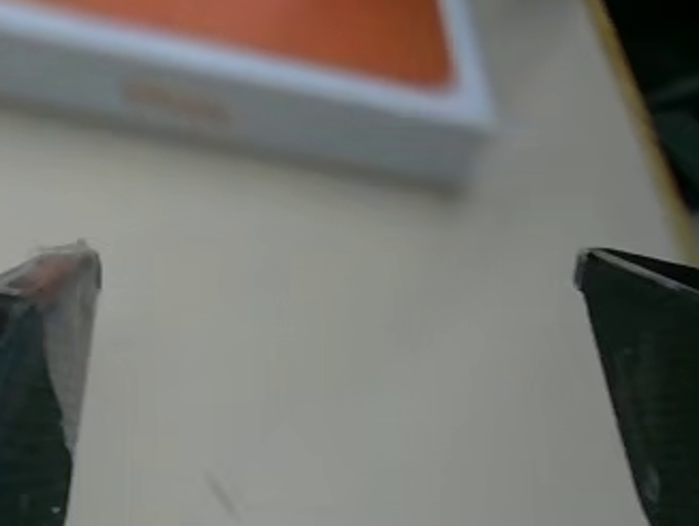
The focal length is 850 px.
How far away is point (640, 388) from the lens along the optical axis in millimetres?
92

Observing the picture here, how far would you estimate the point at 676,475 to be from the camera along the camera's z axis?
0.084 meters

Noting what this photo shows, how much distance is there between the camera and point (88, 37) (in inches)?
7.74

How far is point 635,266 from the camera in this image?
3.72 inches

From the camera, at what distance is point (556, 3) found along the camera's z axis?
1.094ft

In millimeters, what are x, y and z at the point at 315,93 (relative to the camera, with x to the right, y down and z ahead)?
(-9, -44, 219)

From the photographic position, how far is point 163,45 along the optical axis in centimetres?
20.4

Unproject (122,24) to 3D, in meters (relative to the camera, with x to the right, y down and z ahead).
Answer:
(-0.056, -0.059, 0.202)

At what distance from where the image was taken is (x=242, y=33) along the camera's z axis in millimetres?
217

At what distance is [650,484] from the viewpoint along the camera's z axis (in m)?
0.090

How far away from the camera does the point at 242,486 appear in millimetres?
163
